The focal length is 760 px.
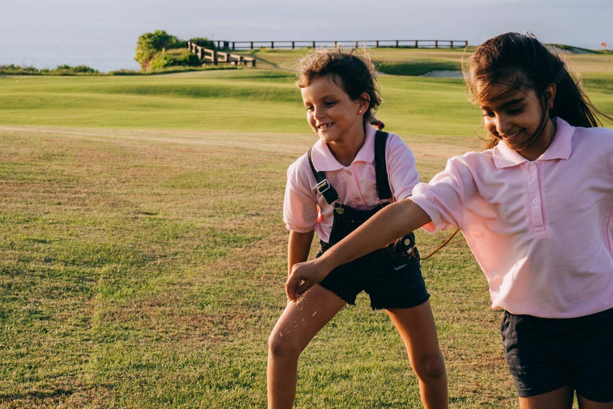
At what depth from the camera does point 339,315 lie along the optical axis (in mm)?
5987

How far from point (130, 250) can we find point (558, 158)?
554 cm

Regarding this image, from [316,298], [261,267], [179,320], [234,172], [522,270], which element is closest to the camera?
[522,270]

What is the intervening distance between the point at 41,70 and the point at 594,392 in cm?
4933

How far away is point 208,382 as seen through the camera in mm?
4616

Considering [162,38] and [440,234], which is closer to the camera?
[440,234]

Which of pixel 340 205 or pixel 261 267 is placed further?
pixel 261 267

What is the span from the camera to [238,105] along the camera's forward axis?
30946 millimetres

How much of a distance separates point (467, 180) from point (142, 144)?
39.9 ft

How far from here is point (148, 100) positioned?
102 ft

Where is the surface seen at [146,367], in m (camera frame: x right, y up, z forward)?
(-1.02, -1.04, 4.82)

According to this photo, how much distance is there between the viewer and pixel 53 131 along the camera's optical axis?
1654 centimetres

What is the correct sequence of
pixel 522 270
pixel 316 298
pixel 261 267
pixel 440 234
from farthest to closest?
1. pixel 440 234
2. pixel 261 267
3. pixel 316 298
4. pixel 522 270

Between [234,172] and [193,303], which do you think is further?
[234,172]

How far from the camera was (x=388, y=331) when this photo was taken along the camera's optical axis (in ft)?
18.6

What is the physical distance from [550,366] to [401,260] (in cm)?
101

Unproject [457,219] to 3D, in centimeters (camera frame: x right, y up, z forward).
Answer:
(55, -6, 278)

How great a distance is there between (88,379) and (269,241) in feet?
12.5

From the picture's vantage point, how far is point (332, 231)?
3.71 m

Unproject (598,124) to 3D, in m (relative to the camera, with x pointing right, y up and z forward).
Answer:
(1.22, 0.34, 3.16)

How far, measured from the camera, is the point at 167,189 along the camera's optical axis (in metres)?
10.5

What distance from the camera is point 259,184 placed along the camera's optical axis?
11.3 meters

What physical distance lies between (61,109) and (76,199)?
19661mm
